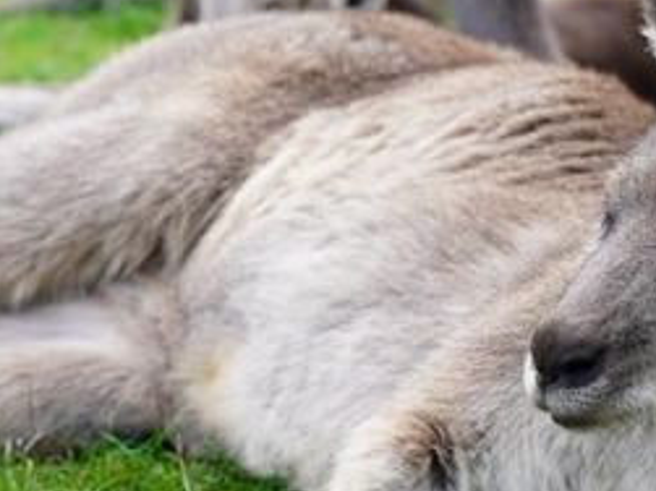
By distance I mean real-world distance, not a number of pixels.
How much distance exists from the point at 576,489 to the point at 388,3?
8.09ft

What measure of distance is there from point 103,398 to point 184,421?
13 cm

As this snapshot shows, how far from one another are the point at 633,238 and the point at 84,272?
51.5 inches

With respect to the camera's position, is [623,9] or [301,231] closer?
[301,231]

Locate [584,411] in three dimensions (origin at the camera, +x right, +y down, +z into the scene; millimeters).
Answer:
(283, 184, 2731)

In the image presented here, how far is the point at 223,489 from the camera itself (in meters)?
3.57

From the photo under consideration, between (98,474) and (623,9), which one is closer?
(98,474)

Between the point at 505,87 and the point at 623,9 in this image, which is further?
the point at 623,9

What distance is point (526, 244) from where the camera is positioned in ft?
11.2

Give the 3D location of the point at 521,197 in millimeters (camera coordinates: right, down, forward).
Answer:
(280, -70, 3577)

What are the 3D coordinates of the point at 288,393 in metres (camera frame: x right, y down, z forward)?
(-0.05, 0.21, 3.47)

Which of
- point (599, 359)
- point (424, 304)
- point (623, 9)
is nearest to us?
point (599, 359)

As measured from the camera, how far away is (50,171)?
153 inches

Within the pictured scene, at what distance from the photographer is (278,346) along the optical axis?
3.52 meters

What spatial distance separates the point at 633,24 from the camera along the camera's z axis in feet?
19.9

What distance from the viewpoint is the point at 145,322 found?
150 inches

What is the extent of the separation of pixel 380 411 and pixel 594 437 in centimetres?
34

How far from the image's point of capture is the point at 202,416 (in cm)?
364

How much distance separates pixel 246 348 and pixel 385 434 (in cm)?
53

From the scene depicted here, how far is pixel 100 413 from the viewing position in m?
3.71

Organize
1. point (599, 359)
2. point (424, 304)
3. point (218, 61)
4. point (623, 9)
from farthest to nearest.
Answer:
point (623, 9), point (218, 61), point (424, 304), point (599, 359)

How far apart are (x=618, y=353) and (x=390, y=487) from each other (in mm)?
415

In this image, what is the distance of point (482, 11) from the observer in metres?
5.19
